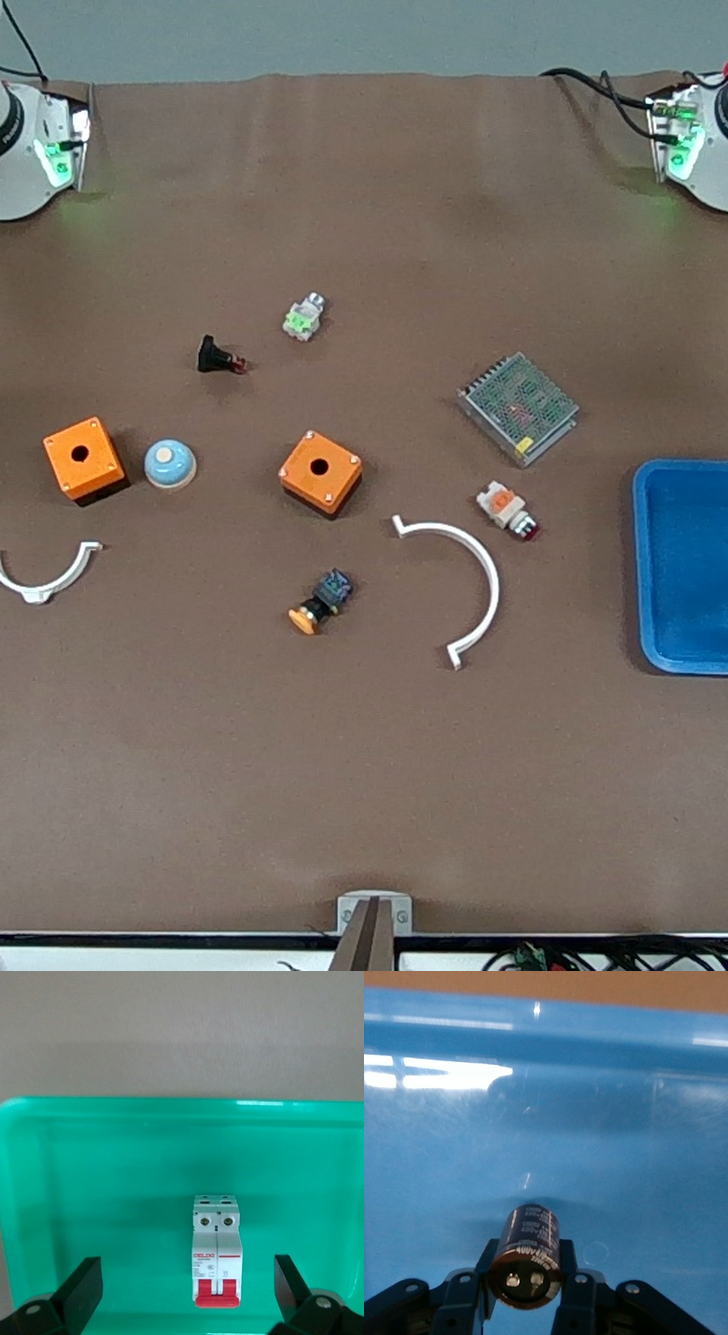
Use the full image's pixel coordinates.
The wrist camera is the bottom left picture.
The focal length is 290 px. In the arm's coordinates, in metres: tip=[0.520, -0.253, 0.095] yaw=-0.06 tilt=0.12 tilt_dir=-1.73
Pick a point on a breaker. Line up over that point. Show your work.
Breaker: at (217, 1249)
Spot straight below the gripper: (193, 1211)
Error right in the image ~ 0.018 m
Error up in the image ~ -0.017 m
Image right, in the arm's axes = (cos(yaw), sin(yaw)) = (cos(-0.06), sin(-0.06)) = (0.998, -0.060)
Image up, in the arm's axes = (-sin(yaw), cos(yaw)) = (0.060, 0.998)
Move = error right * image right + error up * image up = 0.018 * (0.998, -0.060) + (-0.017) * (0.060, 0.998) = (0.017, -0.018) m
Goal = tip + move = (0.520, -0.253) + (0.017, -0.018) = (0.537, -0.271) m
Length of the move = sqrt(0.017**2 + (-0.018)**2) = 0.025 m
Already lined up (within 0.02 m)? 0.025 >= 0.02, so no
